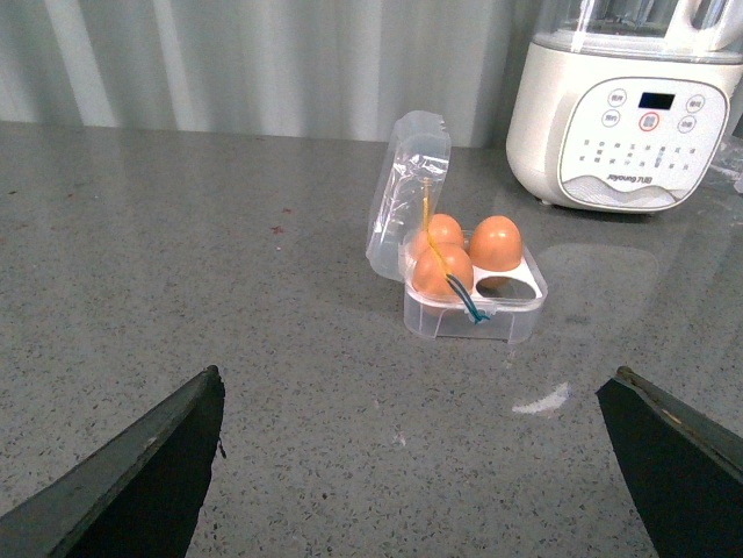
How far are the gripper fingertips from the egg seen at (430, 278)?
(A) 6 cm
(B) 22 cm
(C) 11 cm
B
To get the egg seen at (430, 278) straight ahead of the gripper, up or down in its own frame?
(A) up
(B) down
B
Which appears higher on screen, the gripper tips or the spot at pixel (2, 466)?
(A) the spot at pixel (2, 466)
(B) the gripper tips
B
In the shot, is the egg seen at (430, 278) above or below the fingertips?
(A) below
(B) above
B
